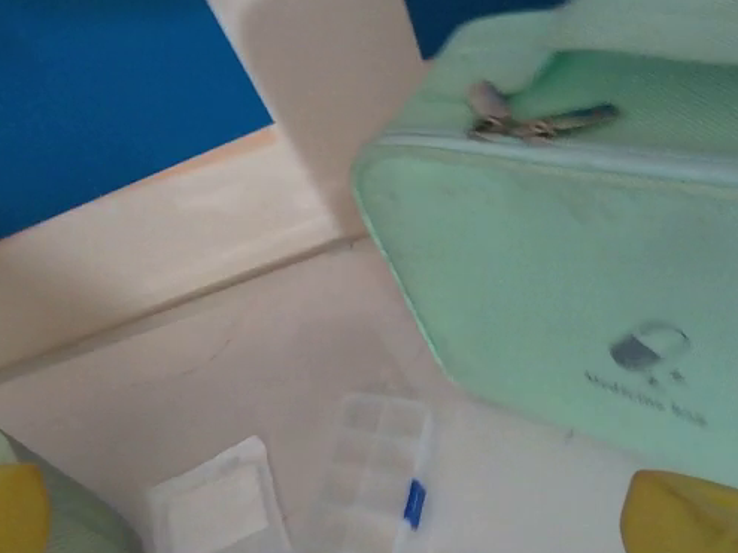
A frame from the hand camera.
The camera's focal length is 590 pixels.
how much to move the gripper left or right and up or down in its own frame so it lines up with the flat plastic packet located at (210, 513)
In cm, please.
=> Move the gripper 9 cm left and 25 cm down.
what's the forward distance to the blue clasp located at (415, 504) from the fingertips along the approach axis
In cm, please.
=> 18 cm or so.
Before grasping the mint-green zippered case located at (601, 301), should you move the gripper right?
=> Yes
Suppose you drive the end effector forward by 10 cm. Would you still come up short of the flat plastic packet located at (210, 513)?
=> Yes
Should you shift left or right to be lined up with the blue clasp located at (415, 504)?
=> Right for the blue clasp located at (415, 504).
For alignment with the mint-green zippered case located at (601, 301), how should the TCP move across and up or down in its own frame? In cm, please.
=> Move 10 cm right and 3 cm down.
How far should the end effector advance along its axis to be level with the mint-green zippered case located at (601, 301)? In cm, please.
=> Approximately 13 cm.
